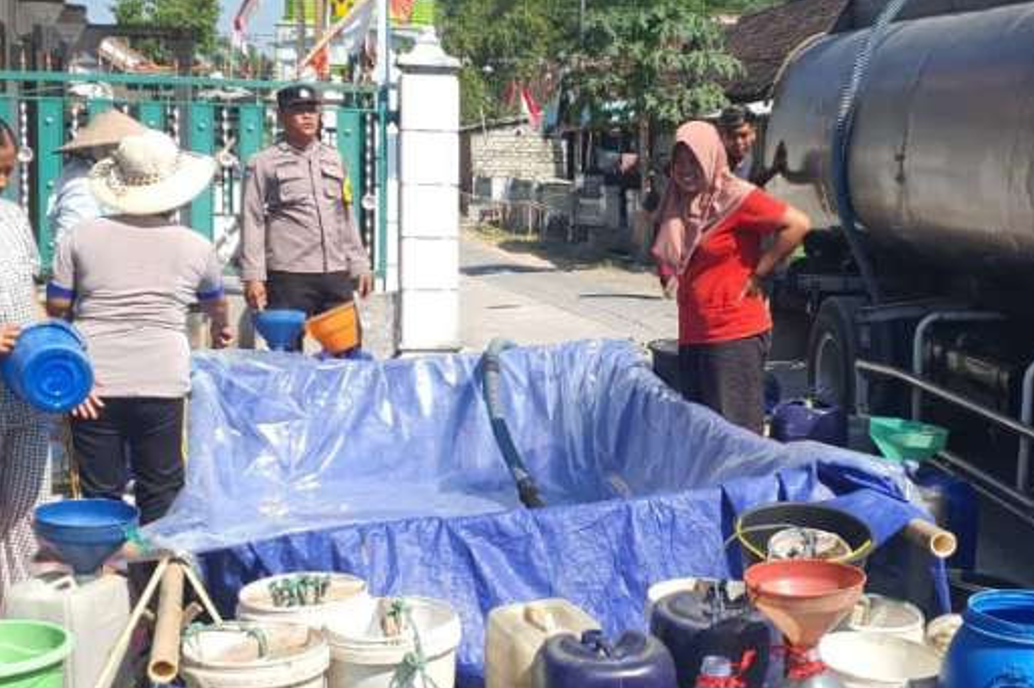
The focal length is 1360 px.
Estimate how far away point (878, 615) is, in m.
3.63
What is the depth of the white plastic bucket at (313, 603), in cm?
357.4
